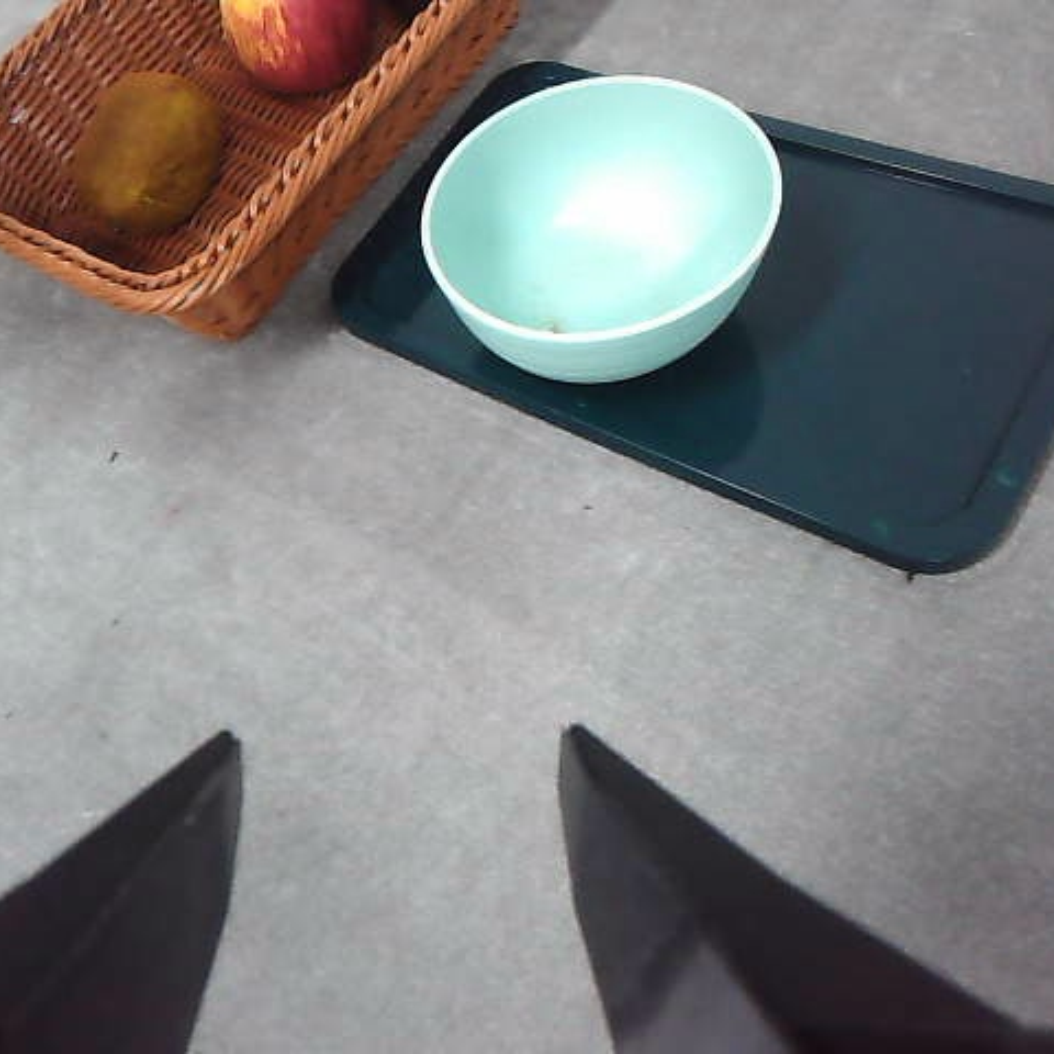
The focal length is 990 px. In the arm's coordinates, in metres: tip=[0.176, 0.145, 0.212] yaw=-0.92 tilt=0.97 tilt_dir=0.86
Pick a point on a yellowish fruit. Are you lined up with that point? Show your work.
Yellowish fruit: pixel (148, 150)
Where the gripper would land if lowered straight down: (588, 984)
Gap right in the picture ~ -0.145 m
Gap up in the picture ~ 0.314 m
Picture right, in the arm's axes = (cos(yaw), sin(yaw)) = (cos(-0.92), sin(-0.92)) = (0.606, -0.796)
Picture up, in the arm's axes = (-sin(yaw), cos(yaw)) = (0.796, 0.606)
Move = gap right * picture right + gap up * picture up = -0.145 * (0.606, -0.796) + 0.314 * (0.796, 0.606) = (0.162, 0.306) m
New position = tip + move = (0.176, 0.145) + (0.162, 0.306) = (0.338, 0.451) m
Distance to move = sqrt(0.162**2 + 0.306**2) = 0.346 m
Lined up (within 0.02 m)? 0.346 >= 0.02, so no
